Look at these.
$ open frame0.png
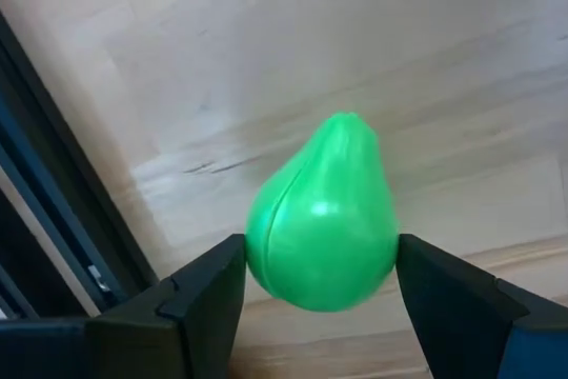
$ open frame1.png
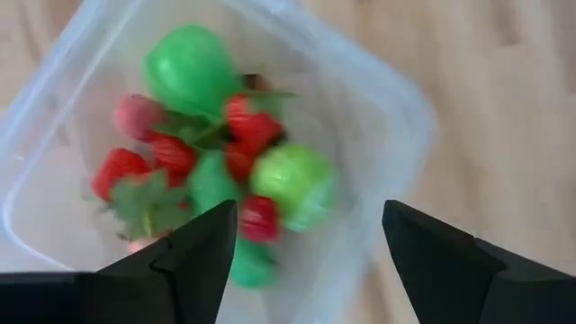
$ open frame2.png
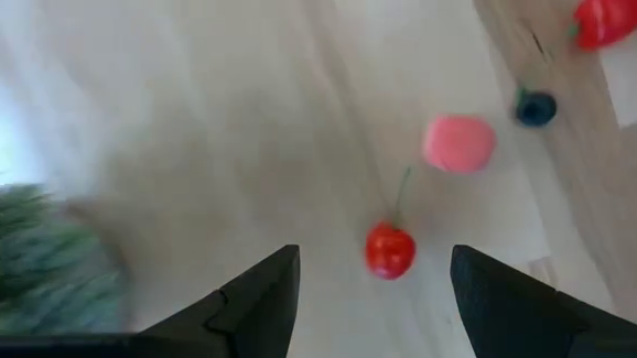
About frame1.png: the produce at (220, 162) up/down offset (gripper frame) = 0.1 centimeters up.
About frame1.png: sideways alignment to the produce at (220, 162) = 4.9 centimeters to the left.
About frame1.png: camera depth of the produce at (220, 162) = 16.2 centimeters.
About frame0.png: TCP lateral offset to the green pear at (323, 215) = 0.3 centimeters to the left.
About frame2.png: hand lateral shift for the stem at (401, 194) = 1.4 centimeters to the right.
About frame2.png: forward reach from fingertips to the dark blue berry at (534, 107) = 6.1 centimeters.
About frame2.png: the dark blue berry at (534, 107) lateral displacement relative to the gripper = 6.9 centimeters to the right.
